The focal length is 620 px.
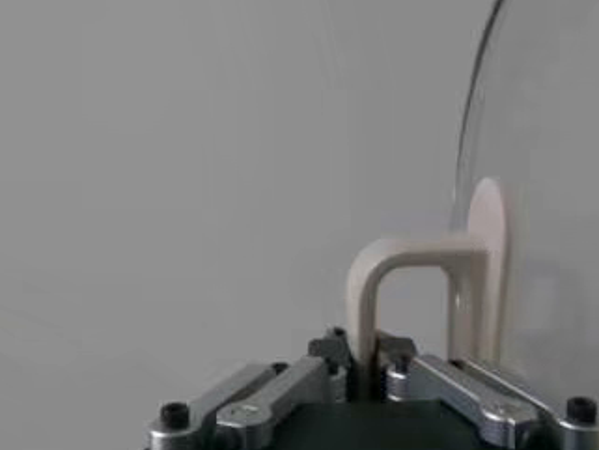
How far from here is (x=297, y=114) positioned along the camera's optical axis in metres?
0.618

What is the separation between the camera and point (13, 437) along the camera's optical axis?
0.834 metres

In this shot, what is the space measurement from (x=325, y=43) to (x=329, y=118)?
0.073 metres

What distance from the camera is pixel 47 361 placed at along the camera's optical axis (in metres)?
0.782

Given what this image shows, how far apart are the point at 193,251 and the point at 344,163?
0.199m

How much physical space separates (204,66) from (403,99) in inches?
8.01

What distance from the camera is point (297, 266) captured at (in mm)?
677

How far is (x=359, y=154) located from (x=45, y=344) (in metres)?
0.458

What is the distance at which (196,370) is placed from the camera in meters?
0.749

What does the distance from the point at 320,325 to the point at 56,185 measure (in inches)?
13.14

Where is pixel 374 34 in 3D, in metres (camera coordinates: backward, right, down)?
(-0.578, 0.072, -0.182)

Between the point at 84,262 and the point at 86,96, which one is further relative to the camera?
the point at 84,262

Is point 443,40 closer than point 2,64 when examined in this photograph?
Yes

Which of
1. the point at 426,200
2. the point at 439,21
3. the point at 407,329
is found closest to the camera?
the point at 439,21

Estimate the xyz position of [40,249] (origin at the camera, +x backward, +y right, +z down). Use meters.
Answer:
(-0.727, -0.301, 0.028)

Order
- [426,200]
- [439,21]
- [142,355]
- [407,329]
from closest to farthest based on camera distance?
[439,21] → [426,200] → [407,329] → [142,355]

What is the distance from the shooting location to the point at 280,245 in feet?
2.203

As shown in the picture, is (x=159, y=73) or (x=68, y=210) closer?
(x=159, y=73)

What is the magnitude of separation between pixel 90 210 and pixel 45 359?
0.712 feet

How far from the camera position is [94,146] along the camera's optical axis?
2.199 ft

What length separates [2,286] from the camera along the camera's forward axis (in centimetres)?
75.5

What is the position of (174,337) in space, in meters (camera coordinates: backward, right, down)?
(-0.738, -0.147, 0.132)

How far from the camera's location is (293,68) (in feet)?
1.977
